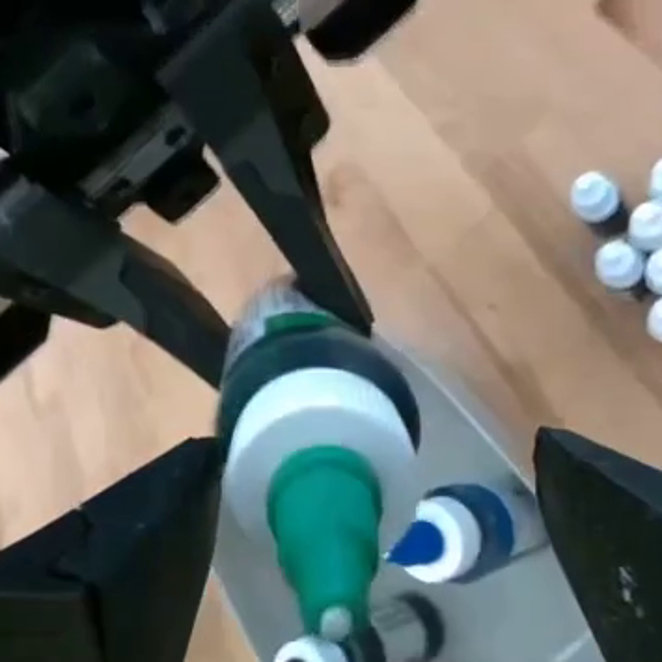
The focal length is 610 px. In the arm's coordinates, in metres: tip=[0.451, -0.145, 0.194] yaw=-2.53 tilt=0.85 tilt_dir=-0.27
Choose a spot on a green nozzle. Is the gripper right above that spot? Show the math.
Green nozzle: at (325, 491)
Spot straight below the gripper: (372, 446)
Error right in the picture ≈ 0.014 m (measured parallel to the ground, though from here the point appears left of the landing spot)
Error up in the picture ≈ -0.010 m
Picture right, in the arm's axes = (cos(yaw), sin(yaw)) = (cos(-2.53), sin(-2.53)) = (-0.819, -0.574)
Picture up, in the arm's axes = (-sin(yaw), cos(yaw)) = (0.574, -0.819)
Move = error right × picture right + error up × picture up = 0.014 × (-0.819, -0.574) + (-0.010) × (0.574, -0.819) = (-0.017, 0.000) m
Target = tip + move = (0.451, -0.145) + (-0.017, 0.000) = (0.434, -0.145) m
Distance to move = √((-0.017)² + 0.000²) = 0.017 m
Lined up (within 0.02 m)? 0.017 < 0.02, so yes
